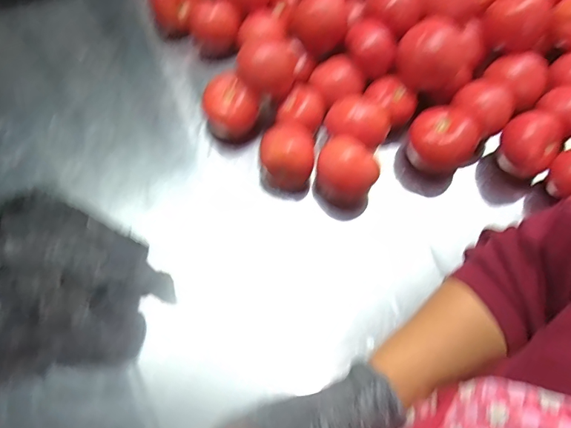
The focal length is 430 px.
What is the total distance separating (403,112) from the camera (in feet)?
1.781

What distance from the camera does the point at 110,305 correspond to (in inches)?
17.27

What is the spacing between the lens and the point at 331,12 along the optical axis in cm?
52.3

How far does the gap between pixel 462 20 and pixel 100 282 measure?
55.7 cm

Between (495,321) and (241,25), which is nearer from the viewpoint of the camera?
(495,321)

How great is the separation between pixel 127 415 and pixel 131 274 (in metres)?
0.138

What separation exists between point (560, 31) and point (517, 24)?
0.169 ft

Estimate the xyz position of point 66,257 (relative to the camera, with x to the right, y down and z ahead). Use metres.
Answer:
(-0.225, 0.044, 0.444)

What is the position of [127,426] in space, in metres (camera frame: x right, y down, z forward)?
(-0.153, 0.207, 0.420)

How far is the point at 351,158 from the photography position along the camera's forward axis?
48.1cm

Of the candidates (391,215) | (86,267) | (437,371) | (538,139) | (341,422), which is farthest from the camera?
(391,215)

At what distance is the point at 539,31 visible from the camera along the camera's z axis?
533mm

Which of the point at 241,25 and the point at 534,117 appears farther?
the point at 241,25

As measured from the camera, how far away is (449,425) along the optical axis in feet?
0.699

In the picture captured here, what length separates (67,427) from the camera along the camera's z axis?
0.418 metres

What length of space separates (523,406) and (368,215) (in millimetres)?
1204

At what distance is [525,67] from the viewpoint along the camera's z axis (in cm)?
53.5

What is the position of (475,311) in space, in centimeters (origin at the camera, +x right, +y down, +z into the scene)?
(14.0, 7.2, 32.0)

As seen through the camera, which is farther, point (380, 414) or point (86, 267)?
point (86, 267)

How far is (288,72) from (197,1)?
19.3 centimetres

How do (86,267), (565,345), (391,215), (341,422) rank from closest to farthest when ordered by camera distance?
1. (565,345)
2. (341,422)
3. (86,267)
4. (391,215)

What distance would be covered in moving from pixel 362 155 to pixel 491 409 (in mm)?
321

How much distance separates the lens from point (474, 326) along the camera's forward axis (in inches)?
12.42
